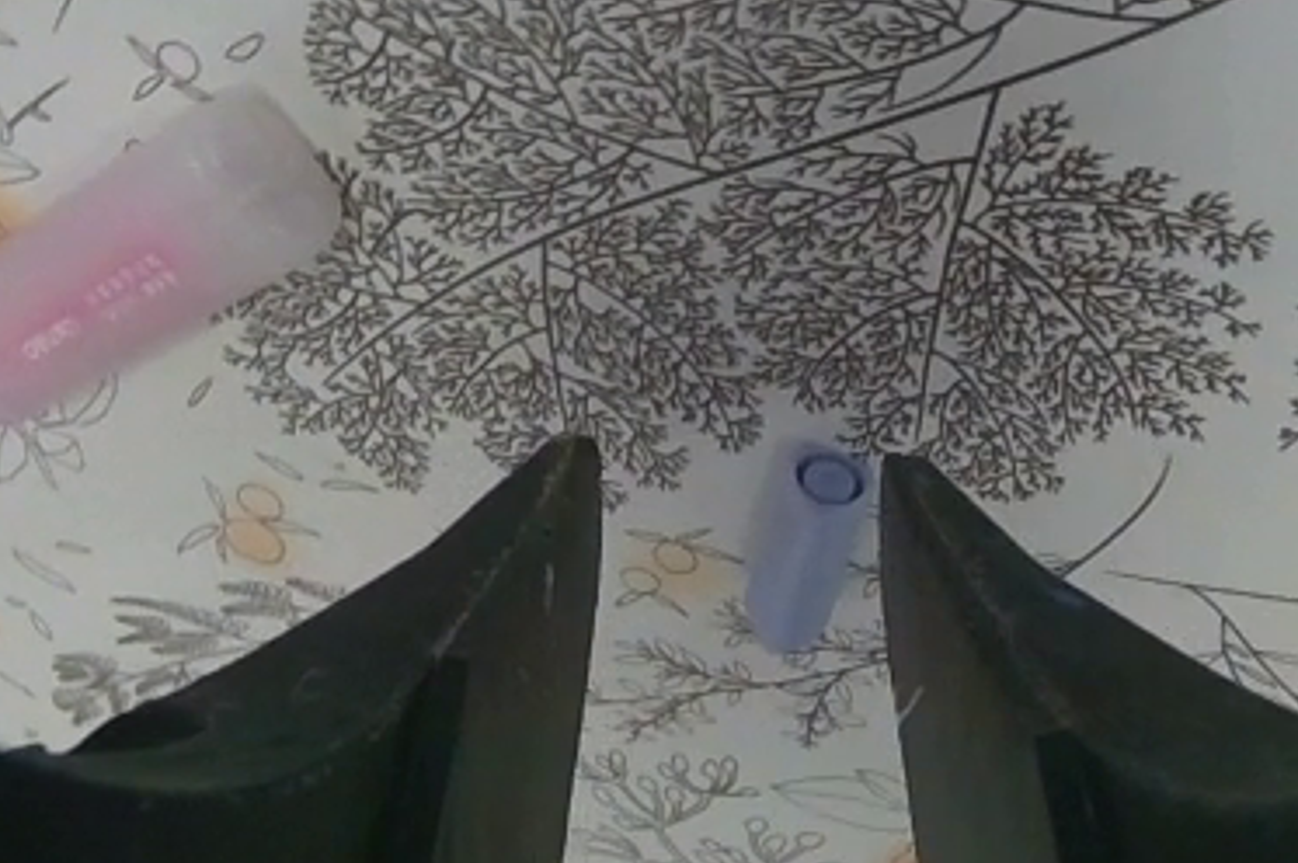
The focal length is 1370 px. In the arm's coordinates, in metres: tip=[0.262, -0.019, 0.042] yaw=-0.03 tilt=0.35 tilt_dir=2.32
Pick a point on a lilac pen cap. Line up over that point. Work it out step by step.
Lilac pen cap: pixel (812, 506)
Going straight down, the gripper lands at: (794, 327)
Offset right in the image ~ 0.004 m
Offset up in the image ~ -0.026 m
Image right, in the arm's axes = (cos(yaw), sin(yaw)) = (cos(-0.03), sin(-0.03)) = (1.000, -0.030)
Image up, in the arm's axes = (-sin(yaw), cos(yaw)) = (0.030, 1.000)
Move = offset right * image right + offset up * image up = 0.004 * (1.000, -0.030) + (-0.026) * (0.030, 1.000) = (0.003, -0.026) m
Goal = tip + move = (0.262, -0.019) + (0.003, -0.026) = (0.265, -0.045) m
Length of the move = sqrt(0.003**2 + (-0.026)**2) = 0.026 m
Lined up before moving (within 0.02 m)? 0.026 >= 0.02, so no
